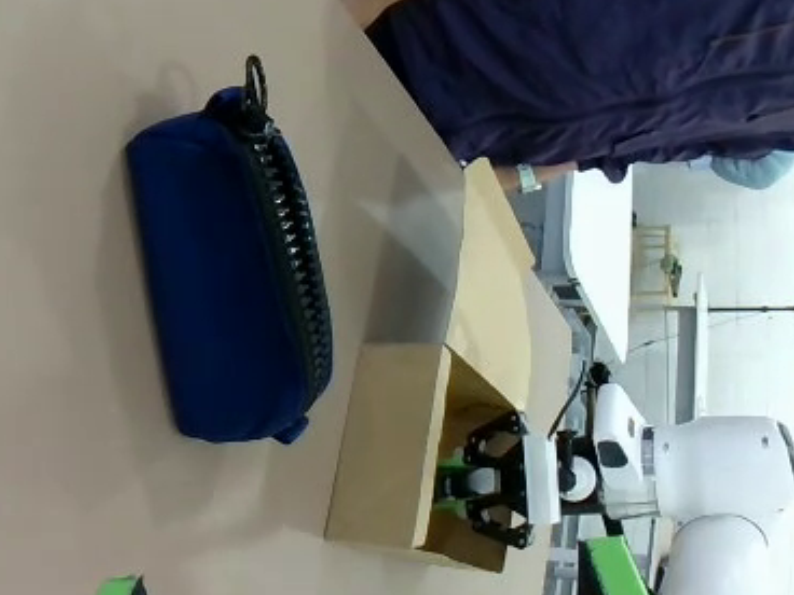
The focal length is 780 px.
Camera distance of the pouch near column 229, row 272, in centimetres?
Estimated at 46.0 cm.
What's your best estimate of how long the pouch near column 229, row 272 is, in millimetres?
About 205 mm.
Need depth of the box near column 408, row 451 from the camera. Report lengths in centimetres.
65.7 cm or so.
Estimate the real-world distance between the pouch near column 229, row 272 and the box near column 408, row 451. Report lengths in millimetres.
About 266 mm apart.
